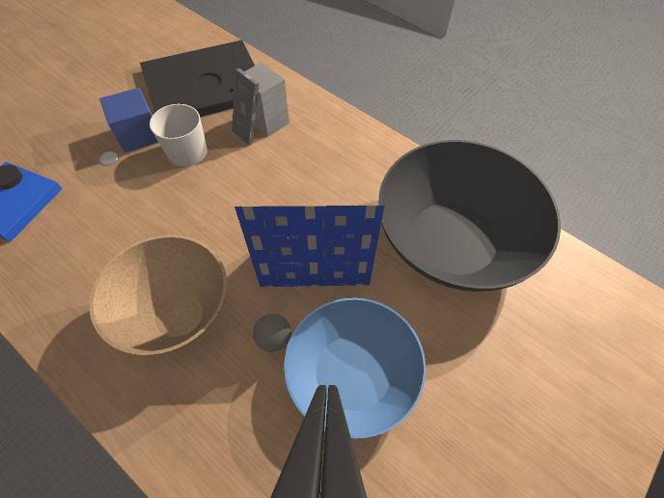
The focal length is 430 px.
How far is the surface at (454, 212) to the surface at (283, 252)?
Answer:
10.2 in
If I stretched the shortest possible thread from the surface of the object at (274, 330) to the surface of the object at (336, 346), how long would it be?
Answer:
0.3 in
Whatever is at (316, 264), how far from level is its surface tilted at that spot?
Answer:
90°
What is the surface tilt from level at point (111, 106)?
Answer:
0°
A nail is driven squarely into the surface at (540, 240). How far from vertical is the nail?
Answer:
59°
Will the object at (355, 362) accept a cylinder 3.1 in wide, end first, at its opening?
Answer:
yes
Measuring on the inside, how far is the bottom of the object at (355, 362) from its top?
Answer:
1.5 in
